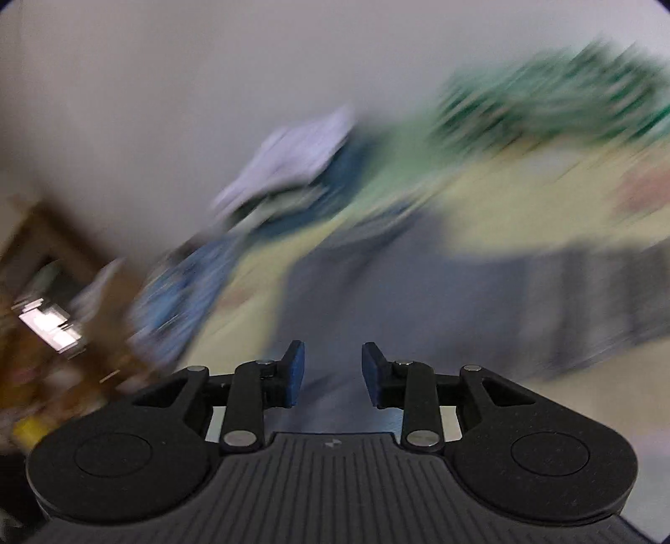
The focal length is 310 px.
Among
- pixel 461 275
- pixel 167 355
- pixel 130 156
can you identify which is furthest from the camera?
pixel 130 156

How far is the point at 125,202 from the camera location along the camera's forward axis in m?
1.16

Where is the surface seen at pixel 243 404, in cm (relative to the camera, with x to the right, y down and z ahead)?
(-2.3, 3.3, 7.1)

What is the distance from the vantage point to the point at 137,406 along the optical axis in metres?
0.06

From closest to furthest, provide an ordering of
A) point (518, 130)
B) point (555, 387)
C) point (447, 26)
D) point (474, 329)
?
point (555, 387) → point (474, 329) → point (518, 130) → point (447, 26)

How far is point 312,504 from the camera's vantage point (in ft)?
0.13

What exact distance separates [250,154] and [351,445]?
80.4 centimetres

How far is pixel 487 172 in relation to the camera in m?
0.32

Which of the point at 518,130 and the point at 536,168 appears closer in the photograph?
the point at 536,168

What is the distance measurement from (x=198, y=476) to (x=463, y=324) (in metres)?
0.20

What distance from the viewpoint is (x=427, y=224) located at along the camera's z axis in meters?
0.29

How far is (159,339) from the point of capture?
78.4cm

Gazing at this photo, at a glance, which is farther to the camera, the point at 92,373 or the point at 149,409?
the point at 92,373

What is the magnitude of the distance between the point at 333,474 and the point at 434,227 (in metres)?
0.27

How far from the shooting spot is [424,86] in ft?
1.55

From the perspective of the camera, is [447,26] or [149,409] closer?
[149,409]

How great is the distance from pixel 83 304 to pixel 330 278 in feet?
5.39

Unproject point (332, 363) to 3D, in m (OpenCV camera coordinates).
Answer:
(-0.003, 0.074, 0.248)

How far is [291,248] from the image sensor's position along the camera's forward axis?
20.66 inches

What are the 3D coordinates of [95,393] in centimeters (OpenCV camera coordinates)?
(-198.4, 99.1, 184.9)

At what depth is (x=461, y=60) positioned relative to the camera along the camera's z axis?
0.41 m

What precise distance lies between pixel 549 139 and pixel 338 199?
325mm

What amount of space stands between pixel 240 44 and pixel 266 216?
0.38 m
